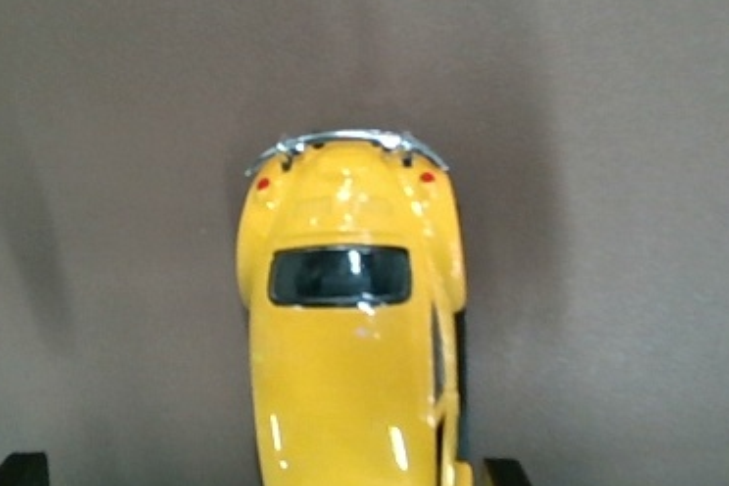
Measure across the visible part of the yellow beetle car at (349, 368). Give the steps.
Real size ≈ 3.9 cm
Opposite edges: (252, 371), (458, 365)
Size in pixels = √((458 − 252)² + (371 − 365)²) = 206 px
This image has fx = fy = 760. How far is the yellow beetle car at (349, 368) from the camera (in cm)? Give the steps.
Distance = focal length × real size / size in pixels = 760 × 3.9 / 206 = 14.4 cm
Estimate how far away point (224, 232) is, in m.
0.17
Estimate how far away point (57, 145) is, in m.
0.17
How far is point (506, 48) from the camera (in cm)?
15.0
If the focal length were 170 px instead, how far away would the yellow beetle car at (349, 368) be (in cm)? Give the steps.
Distance = focal length × real size / size in pixels = 170 × 3.9 / 206 = 3.2 cm
